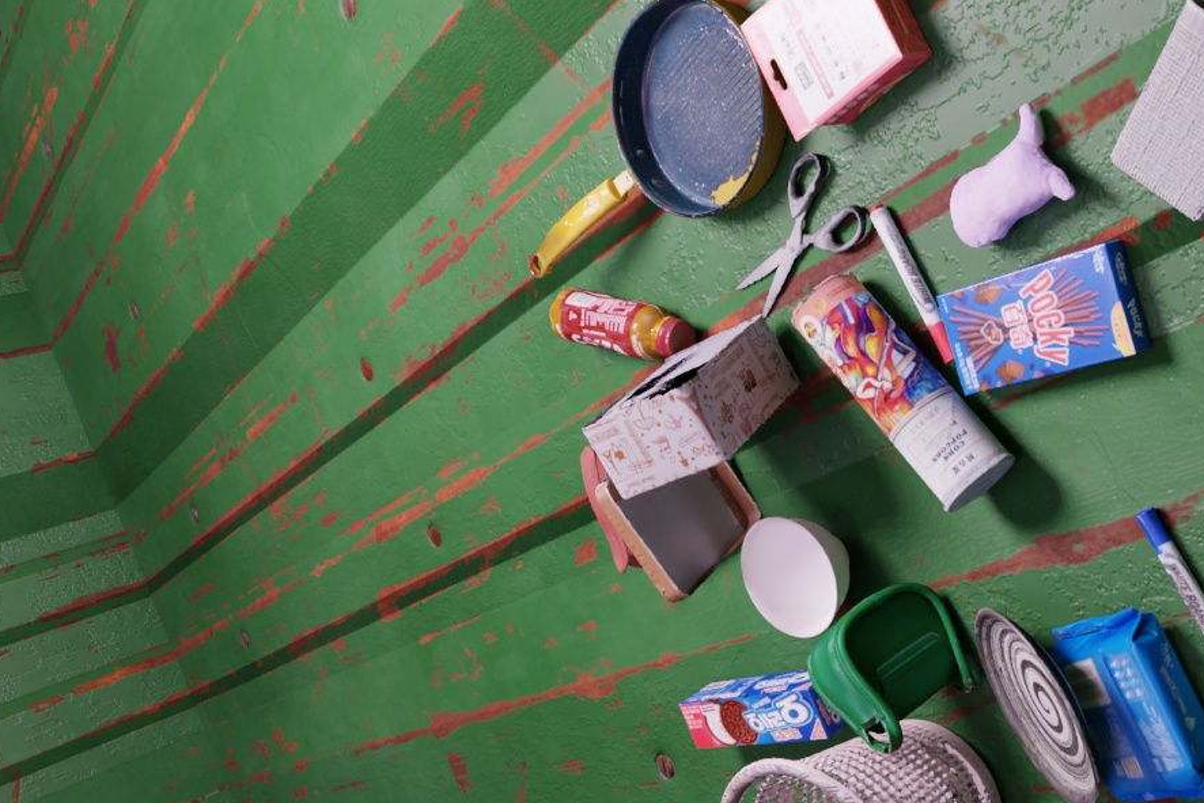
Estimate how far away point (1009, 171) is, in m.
0.928
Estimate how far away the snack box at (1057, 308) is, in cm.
96.1
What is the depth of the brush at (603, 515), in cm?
135.2
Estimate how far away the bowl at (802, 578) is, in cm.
118.1
